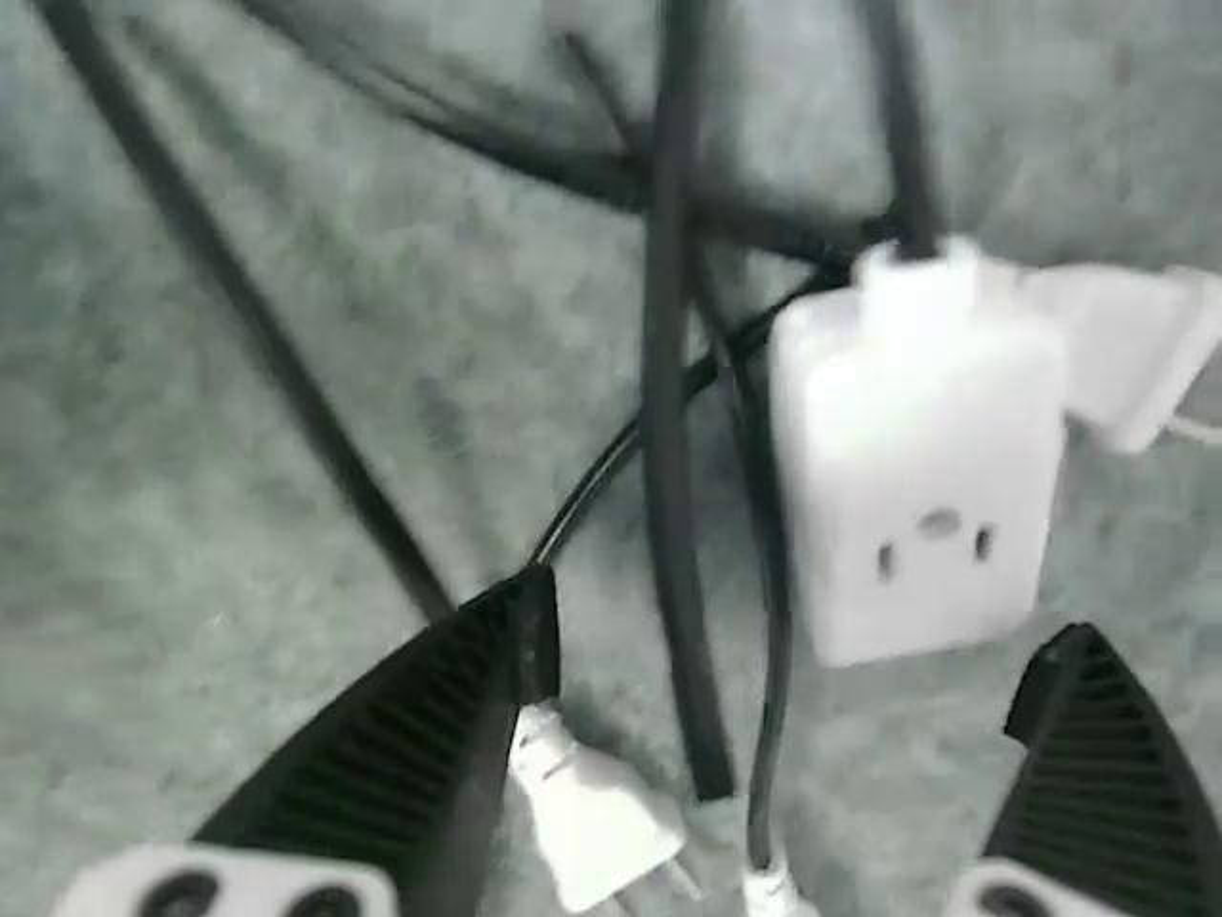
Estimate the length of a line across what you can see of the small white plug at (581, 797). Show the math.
True size ≈ 2.0 cm
Endpoints: (531, 819), (638, 774)
Size in the image = √((638 − 531)² + (819 − 774)²) = 116 px
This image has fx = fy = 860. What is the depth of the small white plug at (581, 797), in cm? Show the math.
Distance = focal length × true size ÷ size in the image = 860 × 2.0 ÷ 116 = 14.8 cm
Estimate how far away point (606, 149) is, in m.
0.113
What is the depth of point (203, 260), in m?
0.118
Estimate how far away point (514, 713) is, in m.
0.115
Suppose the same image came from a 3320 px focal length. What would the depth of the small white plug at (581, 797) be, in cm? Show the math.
Distance = focal length × true size ÷ size in the image = 3320 × 2.0 ÷ 116 = 57.2 cm
